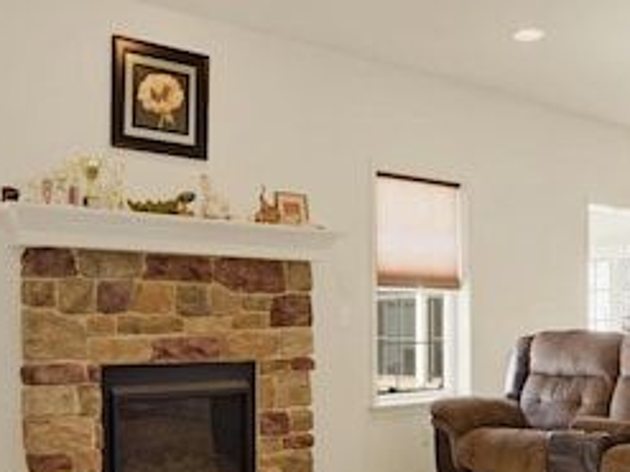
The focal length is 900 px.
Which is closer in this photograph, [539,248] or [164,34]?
[164,34]

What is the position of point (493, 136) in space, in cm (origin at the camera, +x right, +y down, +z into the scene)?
(126, -69, 654)

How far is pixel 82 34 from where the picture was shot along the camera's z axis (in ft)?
14.8

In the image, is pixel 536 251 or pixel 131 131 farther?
pixel 536 251

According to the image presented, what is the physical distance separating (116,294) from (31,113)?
943mm

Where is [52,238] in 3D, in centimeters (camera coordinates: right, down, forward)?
(-121, 2, 414)

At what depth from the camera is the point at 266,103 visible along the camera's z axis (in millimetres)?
5253

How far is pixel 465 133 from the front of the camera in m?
6.34

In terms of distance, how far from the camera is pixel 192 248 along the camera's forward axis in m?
4.62

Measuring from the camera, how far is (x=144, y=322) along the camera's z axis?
176 inches

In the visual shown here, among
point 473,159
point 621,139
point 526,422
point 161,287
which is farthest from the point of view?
point 621,139

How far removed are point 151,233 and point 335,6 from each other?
1.53 metres

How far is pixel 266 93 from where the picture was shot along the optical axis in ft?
17.2

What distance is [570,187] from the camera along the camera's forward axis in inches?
280

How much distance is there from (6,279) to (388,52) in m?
2.73

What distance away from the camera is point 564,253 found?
7006 millimetres

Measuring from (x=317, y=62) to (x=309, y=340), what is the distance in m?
1.67

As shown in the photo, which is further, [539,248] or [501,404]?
[539,248]

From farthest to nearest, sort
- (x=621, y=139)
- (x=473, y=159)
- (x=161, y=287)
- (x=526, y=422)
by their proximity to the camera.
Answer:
(x=621, y=139), (x=473, y=159), (x=526, y=422), (x=161, y=287)

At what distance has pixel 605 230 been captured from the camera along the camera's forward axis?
31.0 feet

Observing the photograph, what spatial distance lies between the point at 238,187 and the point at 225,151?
207 mm

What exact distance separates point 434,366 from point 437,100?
180 centimetres

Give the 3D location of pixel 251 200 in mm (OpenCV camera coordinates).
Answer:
(-361, -192, 5096)
